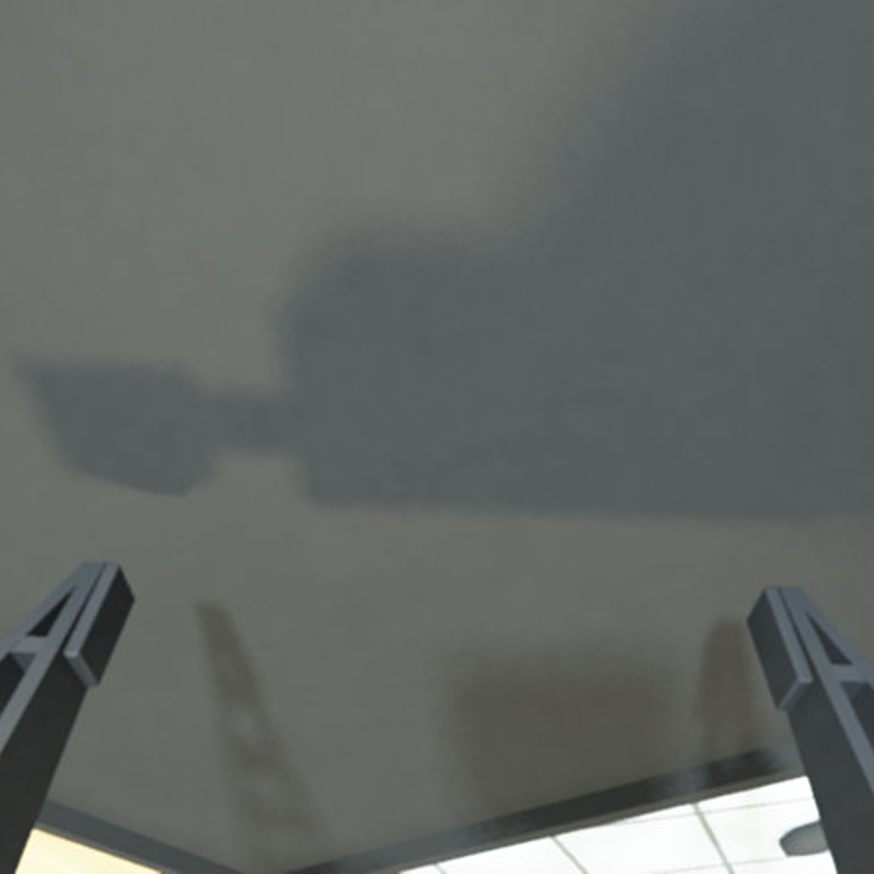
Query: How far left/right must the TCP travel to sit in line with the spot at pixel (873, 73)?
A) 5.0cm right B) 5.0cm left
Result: A
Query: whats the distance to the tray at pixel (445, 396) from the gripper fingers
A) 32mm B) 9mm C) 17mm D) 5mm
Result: A
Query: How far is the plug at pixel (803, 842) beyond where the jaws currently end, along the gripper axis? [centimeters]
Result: 1.5cm
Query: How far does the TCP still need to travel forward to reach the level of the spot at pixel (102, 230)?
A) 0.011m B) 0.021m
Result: B
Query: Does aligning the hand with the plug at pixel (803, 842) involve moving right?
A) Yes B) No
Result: A
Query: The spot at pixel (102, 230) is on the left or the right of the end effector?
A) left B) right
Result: A
